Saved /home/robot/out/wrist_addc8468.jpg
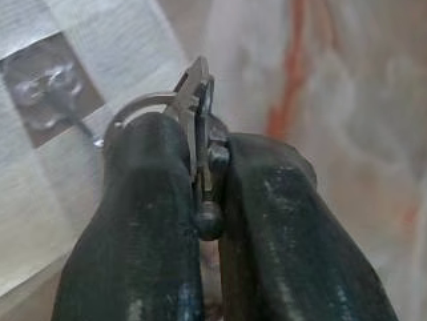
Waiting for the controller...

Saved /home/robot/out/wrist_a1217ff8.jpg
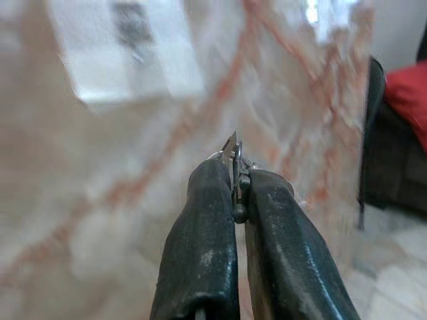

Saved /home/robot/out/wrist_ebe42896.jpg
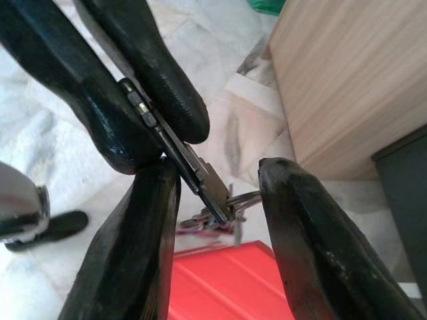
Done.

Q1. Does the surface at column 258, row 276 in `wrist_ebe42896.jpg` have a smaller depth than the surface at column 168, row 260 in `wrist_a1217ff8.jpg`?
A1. No

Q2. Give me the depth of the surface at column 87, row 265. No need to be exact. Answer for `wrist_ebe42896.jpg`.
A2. 6 cm

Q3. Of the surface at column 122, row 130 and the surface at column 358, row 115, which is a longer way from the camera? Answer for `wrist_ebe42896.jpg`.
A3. The surface at column 358, row 115

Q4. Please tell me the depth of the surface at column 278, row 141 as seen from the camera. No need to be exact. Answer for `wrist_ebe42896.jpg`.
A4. 97 cm

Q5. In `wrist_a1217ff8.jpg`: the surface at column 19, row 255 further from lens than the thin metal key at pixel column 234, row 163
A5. Yes

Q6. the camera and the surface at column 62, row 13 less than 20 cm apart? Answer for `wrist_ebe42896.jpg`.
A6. Yes

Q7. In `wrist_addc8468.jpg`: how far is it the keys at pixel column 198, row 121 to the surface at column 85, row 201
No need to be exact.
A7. 5 cm

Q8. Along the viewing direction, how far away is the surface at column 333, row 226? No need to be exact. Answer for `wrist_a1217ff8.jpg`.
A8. 55 cm

